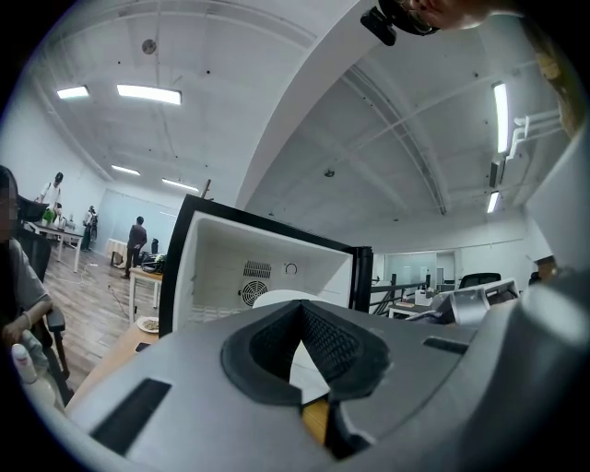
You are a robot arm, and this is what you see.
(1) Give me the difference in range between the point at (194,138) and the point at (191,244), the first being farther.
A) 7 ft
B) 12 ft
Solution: A
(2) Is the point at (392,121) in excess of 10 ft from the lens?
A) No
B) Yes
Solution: A
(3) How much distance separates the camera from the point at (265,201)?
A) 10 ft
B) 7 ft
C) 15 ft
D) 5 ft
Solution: C
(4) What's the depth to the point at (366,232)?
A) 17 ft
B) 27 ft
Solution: A
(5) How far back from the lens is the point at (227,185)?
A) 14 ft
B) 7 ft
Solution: A
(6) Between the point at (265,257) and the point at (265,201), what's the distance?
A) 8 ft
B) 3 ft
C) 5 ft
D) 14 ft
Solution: D
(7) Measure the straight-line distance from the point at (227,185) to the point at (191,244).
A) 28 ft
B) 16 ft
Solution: B
